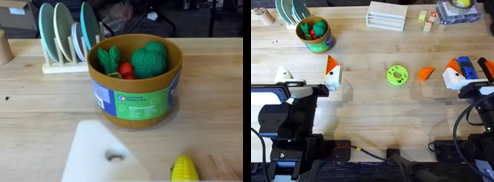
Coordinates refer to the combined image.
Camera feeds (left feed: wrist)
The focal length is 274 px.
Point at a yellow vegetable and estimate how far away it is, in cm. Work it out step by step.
Position in the image: (185, 169)
Edge pixels: (172, 168), (195, 167)
Span in the image = √((195 − 172)² + (168 − 167)²) = 23 px
Physical span ≈ 2.8 cm
Distance from the camera = focal length × physical span / span in the image = 274 × 2.8 / 23 = 33.4 cm
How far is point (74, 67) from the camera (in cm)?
53.8
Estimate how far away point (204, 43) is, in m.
0.641
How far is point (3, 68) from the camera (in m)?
0.556
